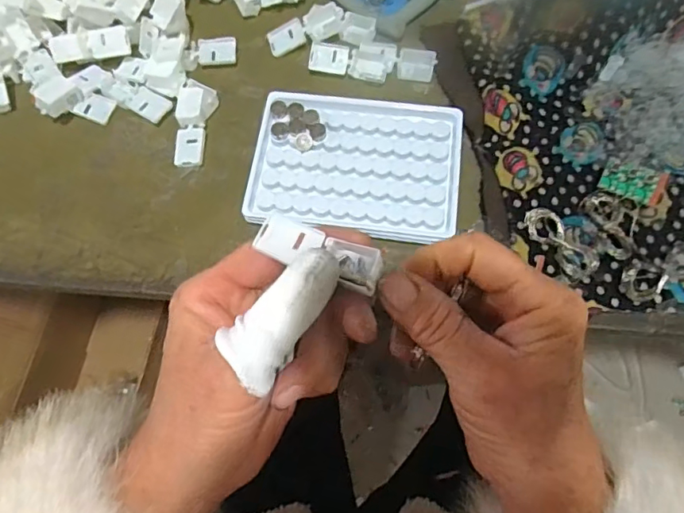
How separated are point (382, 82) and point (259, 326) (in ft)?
0.76

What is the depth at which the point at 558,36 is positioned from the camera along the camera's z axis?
35.8cm

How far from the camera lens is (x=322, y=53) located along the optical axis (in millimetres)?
369

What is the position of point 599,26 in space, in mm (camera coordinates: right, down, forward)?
(174, -156, 351)

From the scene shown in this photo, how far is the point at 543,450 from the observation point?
19.5 centimetres

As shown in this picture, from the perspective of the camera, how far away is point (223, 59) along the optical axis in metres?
0.38

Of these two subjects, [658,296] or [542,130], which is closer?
[658,296]

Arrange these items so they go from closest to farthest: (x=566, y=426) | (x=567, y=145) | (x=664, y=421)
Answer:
(x=566, y=426) < (x=567, y=145) < (x=664, y=421)

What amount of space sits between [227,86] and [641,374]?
0.95 m

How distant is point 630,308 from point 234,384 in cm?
23.5

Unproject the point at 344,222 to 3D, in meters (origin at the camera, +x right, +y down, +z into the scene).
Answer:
(0.001, -0.021, 0.318)

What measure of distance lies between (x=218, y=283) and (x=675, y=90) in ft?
1.08

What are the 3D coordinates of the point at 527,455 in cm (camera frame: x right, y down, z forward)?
(7.0, 7.5, 19.6)

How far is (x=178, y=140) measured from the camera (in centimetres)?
35.3

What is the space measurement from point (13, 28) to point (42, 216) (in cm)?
13.7

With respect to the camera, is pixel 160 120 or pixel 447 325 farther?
pixel 160 120

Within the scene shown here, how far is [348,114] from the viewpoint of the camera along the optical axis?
13.51 inches

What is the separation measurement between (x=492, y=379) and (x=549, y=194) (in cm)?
17.4

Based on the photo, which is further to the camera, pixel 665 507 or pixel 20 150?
pixel 20 150

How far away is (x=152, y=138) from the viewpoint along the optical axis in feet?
1.18

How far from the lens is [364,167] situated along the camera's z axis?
331 mm

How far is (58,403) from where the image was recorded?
0.25m

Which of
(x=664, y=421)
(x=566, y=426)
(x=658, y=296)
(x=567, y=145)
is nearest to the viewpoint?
(x=566, y=426)
